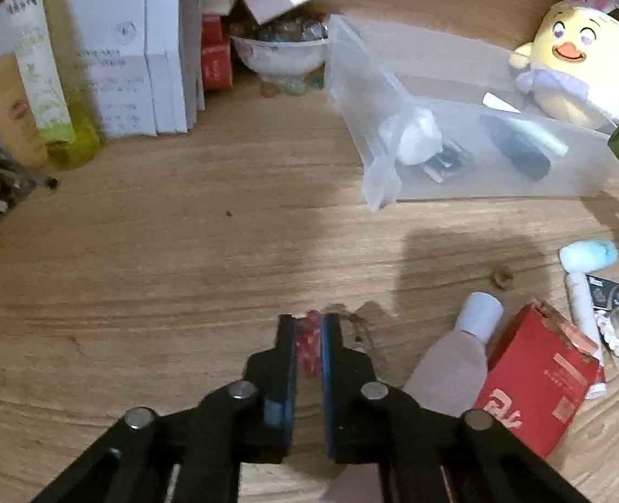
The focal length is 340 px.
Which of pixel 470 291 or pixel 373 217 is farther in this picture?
pixel 373 217

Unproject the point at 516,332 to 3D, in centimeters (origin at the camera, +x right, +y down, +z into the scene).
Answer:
(9.7, 3.9, 13.2)

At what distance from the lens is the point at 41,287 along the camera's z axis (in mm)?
151

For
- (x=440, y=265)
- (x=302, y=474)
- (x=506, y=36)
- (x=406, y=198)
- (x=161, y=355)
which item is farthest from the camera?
(x=506, y=36)

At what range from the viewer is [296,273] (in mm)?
173

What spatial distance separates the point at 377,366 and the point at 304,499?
6.8 centimetres

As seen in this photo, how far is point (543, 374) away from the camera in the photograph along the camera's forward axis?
11.9cm

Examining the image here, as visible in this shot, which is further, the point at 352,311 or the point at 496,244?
the point at 496,244

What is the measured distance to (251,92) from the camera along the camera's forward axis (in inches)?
11.38

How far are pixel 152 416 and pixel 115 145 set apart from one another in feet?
0.787

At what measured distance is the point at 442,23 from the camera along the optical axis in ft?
1.081

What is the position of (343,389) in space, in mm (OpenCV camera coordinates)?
(9, 36, 83)

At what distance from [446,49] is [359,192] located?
0.193m

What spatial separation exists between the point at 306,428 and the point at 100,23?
0.884 feet

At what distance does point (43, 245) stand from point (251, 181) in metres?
0.149

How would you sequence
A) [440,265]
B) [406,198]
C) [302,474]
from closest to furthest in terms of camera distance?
[302,474]
[440,265]
[406,198]

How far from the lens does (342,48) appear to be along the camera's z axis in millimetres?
220

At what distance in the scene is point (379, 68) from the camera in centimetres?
16.2

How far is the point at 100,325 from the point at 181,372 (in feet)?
0.171

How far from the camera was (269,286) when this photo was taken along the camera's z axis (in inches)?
6.58

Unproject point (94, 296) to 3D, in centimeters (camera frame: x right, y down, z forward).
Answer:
(-11.6, 2.5, 15.3)

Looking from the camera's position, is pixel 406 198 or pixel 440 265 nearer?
pixel 440 265

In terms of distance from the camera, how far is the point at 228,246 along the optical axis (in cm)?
18.0
